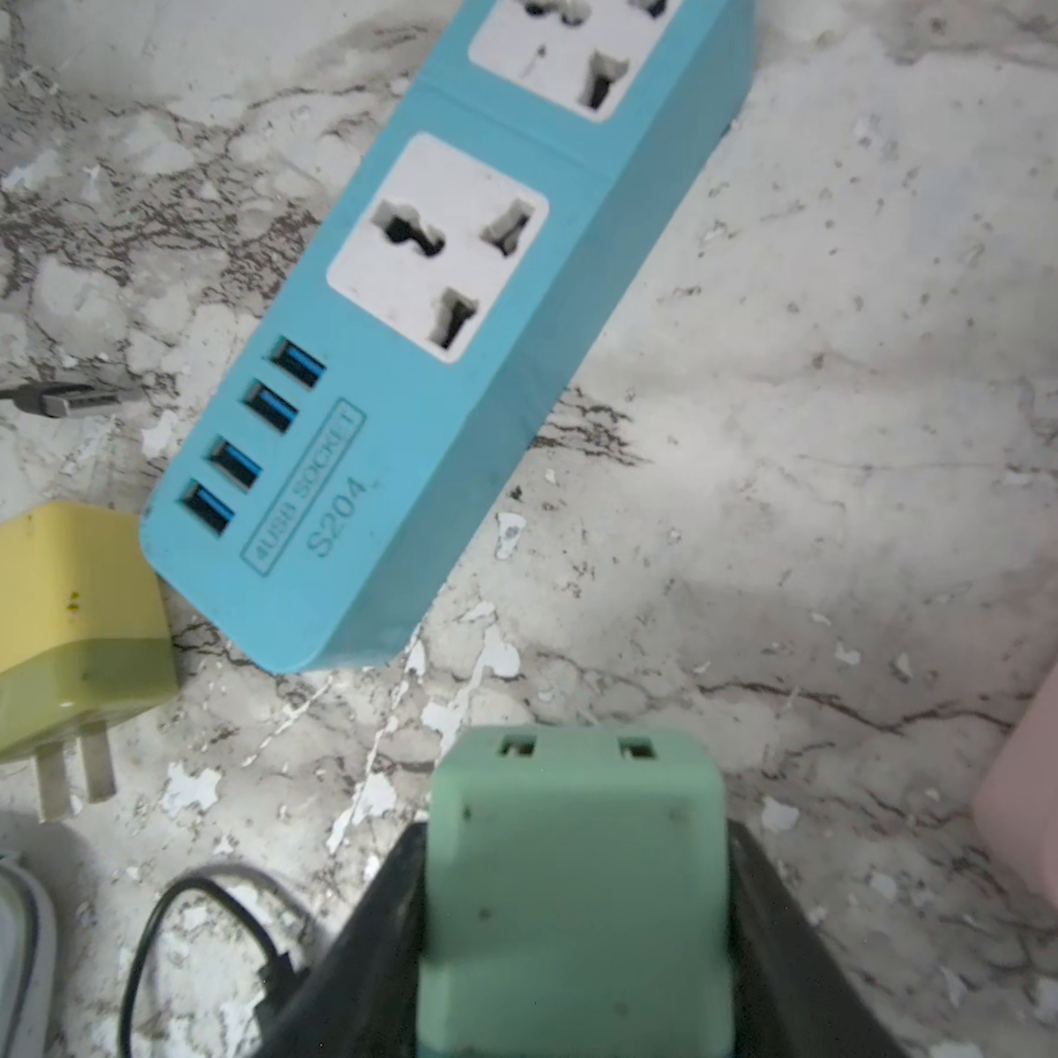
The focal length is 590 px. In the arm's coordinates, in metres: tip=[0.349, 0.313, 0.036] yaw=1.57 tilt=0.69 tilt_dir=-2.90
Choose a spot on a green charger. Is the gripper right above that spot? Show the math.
Green charger: pixel (576, 923)
Where the gripper would land: (564, 863)
Offset right in the image: about 0.006 m
Offset up in the image: about 0.000 m
Image right, in the arm's axes = (cos(yaw), sin(yaw)) = (cos(1.57), sin(1.57)) = (0.001, 1.000)
Image up, in the arm's axes = (-sin(yaw), cos(yaw)) = (-1.000, 0.001)
Move = offset right * image right + offset up * image up = 0.006 * (0.001, 1.000) + 0.000 * (-1.000, 0.001) = (0.000, 0.006) m
Target = tip + move = (0.349, 0.313) + (0.000, 0.006) = (0.349, 0.319) m
Distance to move = sqrt(0.000^2 + 0.006^2) = 0.006 m
Lined up (within 0.02 m)? 0.006 < 0.02, so yes
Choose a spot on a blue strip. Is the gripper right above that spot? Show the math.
Blue strip: pixel (443, 368)
Where the gripper would land: (564, 863)
Offset right in the image: about -0.021 m
Offset up in the image: about 0.078 m
Image right, in the arm's axes = (cos(yaw), sin(yaw)) = (cos(1.57), sin(1.57)) = (0.001, 1.000)
Image up, in the arm's axes = (-sin(yaw), cos(yaw)) = (-1.000, 0.001)
Move = offset right * image right + offset up * image up = -0.021 * (0.001, 1.000) + 0.078 * (-1.000, 0.001) = (-0.078, -0.021) m
Target = tip + move = (0.349, 0.313) + (-0.078, -0.021) = (0.271, 0.292) m
Distance to move = sqrt((-0.078)^2 + (-0.021)^2) = 0.081 m
Lined up (within 0.02 m)? 0.081 >= 0.02, so no
